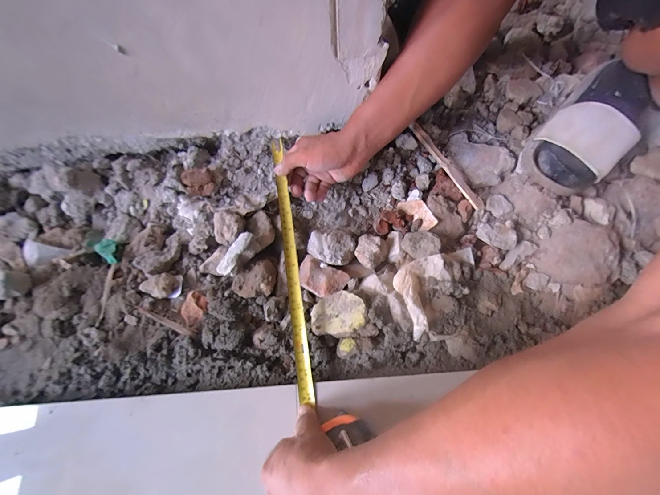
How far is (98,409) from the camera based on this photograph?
1.090 ft

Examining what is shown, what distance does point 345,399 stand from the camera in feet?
1.065

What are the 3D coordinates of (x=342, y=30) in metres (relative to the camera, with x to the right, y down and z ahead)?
(0.013, -0.225, 0.298)

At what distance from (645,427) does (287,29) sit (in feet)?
1.239

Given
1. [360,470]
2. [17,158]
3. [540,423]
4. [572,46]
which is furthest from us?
[572,46]

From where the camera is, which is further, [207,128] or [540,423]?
[207,128]

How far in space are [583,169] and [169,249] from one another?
606 mm

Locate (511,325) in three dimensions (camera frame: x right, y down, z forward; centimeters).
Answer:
(22.9, 9.8, 36.4)

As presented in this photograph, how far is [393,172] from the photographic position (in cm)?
47.1

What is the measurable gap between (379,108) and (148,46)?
25.8 cm

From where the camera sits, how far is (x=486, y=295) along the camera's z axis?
385mm

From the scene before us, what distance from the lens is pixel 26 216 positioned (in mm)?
443

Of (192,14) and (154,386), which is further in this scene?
(154,386)

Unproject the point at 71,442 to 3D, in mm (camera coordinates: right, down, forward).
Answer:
(-293, 220, 325)

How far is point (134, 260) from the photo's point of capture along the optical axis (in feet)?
1.329

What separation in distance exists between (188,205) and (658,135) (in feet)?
2.444

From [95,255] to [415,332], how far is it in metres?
0.456

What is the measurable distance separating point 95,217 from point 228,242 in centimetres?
22.3

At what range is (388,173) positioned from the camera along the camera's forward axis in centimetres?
47.1

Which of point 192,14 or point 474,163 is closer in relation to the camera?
point 192,14

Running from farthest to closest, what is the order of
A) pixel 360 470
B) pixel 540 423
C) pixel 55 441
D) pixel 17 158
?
pixel 17 158 > pixel 55 441 > pixel 360 470 > pixel 540 423

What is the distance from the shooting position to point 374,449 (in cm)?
17.4

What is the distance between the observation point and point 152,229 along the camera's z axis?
0.418m
